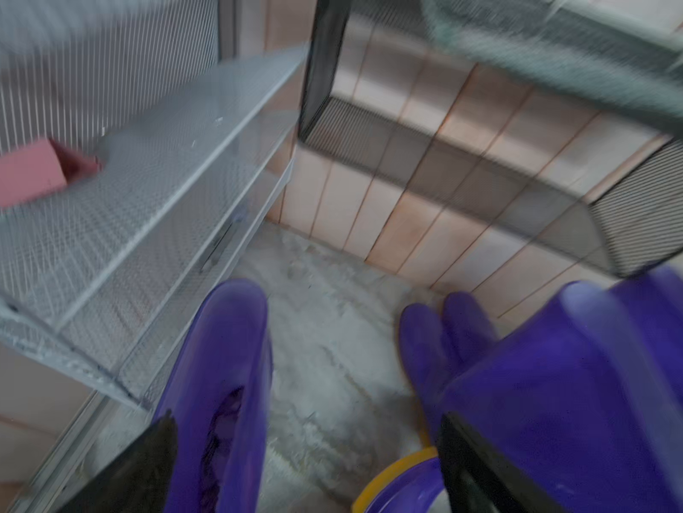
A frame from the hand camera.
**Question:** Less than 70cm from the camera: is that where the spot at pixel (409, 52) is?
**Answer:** yes

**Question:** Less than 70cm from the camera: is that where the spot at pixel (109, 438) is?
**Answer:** yes

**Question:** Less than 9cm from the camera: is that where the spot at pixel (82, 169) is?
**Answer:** no

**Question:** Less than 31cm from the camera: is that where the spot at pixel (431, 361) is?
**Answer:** no

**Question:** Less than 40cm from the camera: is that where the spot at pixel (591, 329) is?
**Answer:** yes

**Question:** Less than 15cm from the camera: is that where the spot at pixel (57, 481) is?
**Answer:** no

